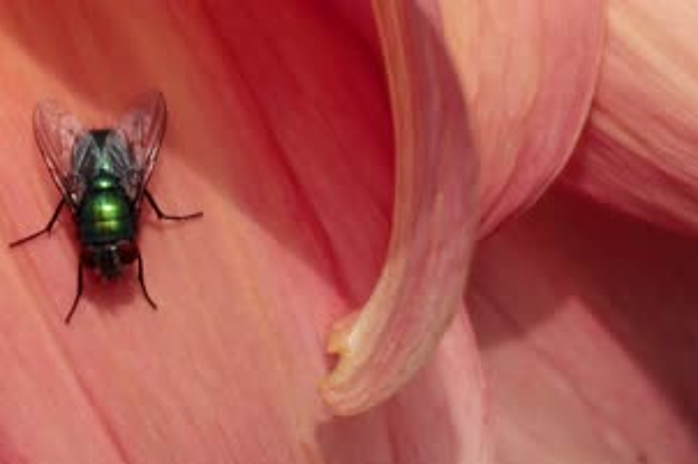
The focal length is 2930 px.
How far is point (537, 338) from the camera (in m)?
0.188
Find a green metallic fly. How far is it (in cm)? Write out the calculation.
Location: (102, 185)
Edge pixels: (68, 322), (102, 130)
Span in pixels = √((102 − 68)² + (322 − 130)²) = 195 px
Physical span ≈ 1.1 cm
Distance = focal length × physical span / span in pixels = 2930 × 1.1 / 195 = 16.5 cm
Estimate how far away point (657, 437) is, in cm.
18.7
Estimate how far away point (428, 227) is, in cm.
14.8
